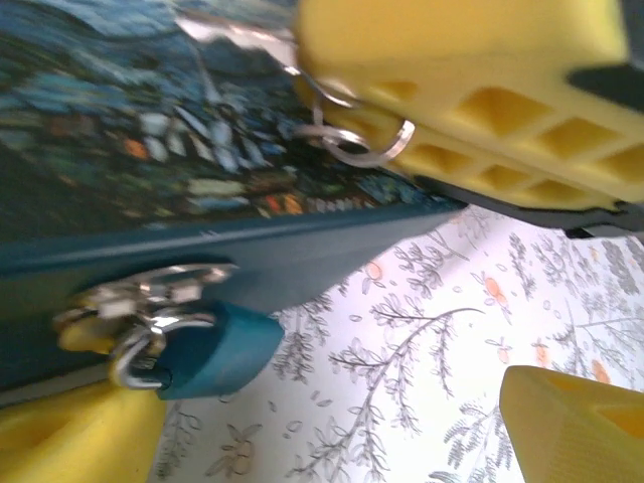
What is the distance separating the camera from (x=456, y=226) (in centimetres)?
24.1

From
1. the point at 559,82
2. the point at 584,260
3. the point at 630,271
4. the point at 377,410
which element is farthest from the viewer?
the point at 630,271

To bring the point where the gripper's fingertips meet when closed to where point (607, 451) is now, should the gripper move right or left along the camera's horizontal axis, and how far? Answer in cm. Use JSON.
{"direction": "right", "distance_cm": 4.2}

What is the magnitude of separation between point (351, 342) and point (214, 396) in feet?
0.190

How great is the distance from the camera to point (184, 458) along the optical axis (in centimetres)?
10.3

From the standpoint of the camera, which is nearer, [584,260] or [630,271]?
[584,260]

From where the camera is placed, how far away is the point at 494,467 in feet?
0.540

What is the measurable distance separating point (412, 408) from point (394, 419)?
1.1 centimetres

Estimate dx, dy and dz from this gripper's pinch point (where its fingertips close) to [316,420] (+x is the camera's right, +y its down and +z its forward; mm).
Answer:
(-5, 25, 36)

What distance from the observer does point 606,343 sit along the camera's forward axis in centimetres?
28.4

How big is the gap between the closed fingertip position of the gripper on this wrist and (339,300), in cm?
6.7

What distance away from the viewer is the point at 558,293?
0.917 ft

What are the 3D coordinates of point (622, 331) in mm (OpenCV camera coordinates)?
(239, 72, 313)

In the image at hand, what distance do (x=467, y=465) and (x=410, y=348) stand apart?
1.98 inches

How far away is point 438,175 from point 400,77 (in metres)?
0.031

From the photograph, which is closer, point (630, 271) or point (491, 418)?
point (491, 418)

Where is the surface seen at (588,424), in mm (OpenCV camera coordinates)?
(44, 30, 64)

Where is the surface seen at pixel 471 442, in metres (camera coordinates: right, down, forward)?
(0.062, 0.084, 0.164)

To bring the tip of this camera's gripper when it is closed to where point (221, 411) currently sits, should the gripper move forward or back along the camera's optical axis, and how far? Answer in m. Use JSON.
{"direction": "forward", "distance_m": 0.020}

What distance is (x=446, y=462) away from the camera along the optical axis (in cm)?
15.1

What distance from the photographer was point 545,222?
0.085m

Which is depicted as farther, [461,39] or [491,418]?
[491,418]

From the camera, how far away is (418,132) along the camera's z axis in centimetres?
6.3

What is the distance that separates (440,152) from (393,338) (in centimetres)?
10.9

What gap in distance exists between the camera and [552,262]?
0.299 meters

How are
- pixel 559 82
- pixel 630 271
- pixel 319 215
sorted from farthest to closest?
pixel 630 271, pixel 319 215, pixel 559 82
